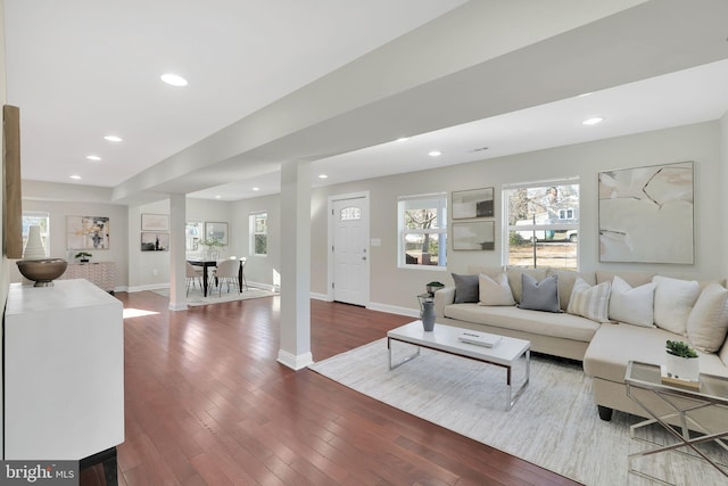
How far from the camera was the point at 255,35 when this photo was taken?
71.1 inches

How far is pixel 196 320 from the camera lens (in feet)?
16.6

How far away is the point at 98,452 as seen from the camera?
1.24m

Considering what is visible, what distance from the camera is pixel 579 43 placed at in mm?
1332

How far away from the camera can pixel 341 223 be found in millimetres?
6461

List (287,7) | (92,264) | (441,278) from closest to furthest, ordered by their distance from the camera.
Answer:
(287,7)
(441,278)
(92,264)

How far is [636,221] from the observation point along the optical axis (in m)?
3.46

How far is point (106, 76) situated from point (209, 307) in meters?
4.47

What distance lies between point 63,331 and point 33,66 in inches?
78.9

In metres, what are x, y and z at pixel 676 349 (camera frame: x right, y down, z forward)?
(1.67, 0.57, 1.77)

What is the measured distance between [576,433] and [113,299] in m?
2.72

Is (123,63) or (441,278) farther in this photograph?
(441,278)

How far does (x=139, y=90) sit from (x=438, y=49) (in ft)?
7.22

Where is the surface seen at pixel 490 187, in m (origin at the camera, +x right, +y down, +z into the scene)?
(1.72, -0.76, 4.50)

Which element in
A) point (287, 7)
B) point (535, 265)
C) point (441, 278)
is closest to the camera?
point (287, 7)

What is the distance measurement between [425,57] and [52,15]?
185 cm

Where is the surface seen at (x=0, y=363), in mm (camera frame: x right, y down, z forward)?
(-1116, 370, 1018)

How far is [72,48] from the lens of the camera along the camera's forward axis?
191cm

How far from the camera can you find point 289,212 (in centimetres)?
337

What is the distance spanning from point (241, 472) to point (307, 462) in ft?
1.17

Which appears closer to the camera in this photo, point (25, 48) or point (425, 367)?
point (25, 48)

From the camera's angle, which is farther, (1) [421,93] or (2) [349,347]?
(2) [349,347]

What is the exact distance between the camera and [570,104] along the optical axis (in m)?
2.71
